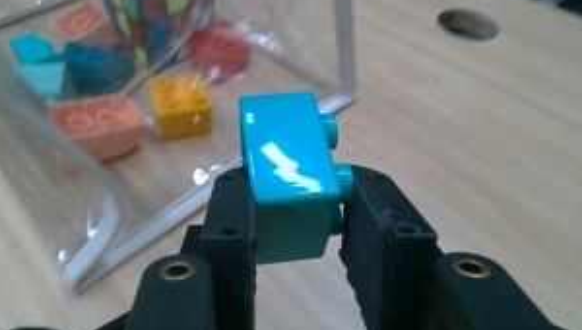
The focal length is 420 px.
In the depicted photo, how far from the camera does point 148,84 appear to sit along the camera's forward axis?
11.04 inches

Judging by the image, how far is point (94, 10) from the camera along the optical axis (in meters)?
0.29

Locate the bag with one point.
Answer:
(96, 220)

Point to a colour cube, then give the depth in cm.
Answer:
(146, 12), 25.6 cm

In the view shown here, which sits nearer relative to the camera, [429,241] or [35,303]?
[429,241]

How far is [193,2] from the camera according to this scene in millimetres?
276

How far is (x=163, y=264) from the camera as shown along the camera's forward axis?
6.7 centimetres

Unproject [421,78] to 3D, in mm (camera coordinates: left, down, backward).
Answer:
(-93, -61, -308)

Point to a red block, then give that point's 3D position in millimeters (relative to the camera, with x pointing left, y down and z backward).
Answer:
(218, 47), at (50, -80, -287)

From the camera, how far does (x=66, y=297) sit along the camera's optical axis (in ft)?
0.59

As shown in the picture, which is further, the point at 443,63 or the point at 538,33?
the point at 538,33

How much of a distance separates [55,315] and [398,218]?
16.7 cm

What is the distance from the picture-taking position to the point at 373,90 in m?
0.29

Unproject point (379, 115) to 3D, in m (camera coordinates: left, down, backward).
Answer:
(-0.057, -0.032, -0.278)

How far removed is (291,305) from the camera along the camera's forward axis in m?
0.19

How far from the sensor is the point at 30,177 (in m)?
0.22

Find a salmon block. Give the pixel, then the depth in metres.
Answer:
(101, 123), 0.225 metres

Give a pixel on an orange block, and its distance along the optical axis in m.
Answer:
(181, 105), 0.238 m

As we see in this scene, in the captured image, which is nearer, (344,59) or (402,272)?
(402,272)

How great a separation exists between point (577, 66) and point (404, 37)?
0.13 metres

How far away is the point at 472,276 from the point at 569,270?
184 millimetres

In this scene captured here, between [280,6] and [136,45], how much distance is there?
0.444ft
